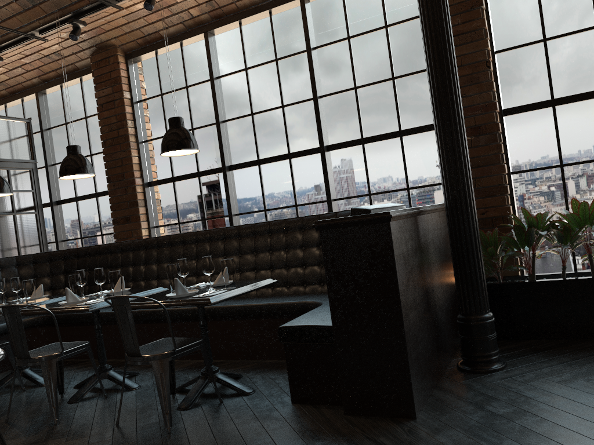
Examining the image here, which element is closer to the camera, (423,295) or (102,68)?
(423,295)

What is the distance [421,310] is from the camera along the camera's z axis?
10.4ft

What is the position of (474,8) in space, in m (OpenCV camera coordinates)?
(1.52, -1.83, 4.41)

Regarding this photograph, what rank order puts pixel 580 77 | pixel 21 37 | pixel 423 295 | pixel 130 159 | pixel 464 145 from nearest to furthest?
pixel 423 295 < pixel 464 145 < pixel 580 77 < pixel 21 37 < pixel 130 159

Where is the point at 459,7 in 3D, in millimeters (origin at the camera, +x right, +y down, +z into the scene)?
(1404, -1861, 4454)

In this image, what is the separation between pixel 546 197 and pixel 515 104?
2.80 ft

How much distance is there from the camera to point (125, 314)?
320 centimetres

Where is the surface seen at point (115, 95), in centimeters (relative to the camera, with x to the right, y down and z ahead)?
(-223, -156, 632)

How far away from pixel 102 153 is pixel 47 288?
1853 mm

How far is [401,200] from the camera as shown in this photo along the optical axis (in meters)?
5.00

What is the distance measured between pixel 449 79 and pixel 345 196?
2.00m

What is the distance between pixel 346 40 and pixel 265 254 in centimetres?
228

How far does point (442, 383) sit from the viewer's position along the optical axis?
3.32m

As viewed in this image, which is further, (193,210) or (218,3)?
(193,210)

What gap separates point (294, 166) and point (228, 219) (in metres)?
0.99

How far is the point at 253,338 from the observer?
4.54m

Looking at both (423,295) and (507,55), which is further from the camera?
(507,55)

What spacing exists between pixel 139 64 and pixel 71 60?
3.19ft

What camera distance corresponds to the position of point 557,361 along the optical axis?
3443 mm

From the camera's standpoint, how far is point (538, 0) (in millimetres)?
4351

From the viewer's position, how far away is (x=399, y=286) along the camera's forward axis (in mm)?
2844

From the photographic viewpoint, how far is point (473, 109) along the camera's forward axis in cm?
445

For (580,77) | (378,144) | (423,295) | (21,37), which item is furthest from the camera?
(21,37)
